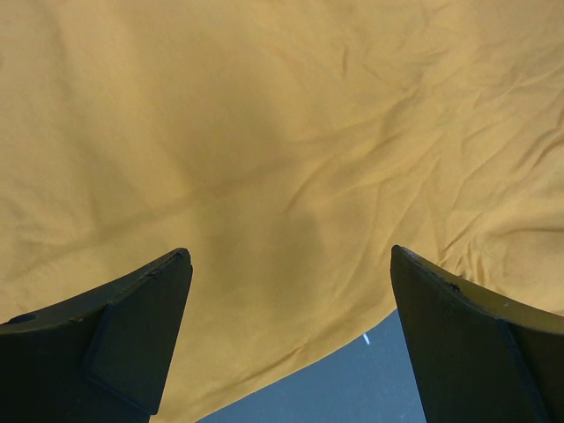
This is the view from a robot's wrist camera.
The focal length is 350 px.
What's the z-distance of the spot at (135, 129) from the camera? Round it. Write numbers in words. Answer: Seventeen centimetres.
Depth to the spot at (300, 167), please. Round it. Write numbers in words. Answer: Nineteen centimetres.
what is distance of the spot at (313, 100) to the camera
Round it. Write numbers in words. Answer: Nineteen centimetres.
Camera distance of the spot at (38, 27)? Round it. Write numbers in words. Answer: Sixteen centimetres.
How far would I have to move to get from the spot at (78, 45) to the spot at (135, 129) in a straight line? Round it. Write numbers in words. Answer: Five centimetres.
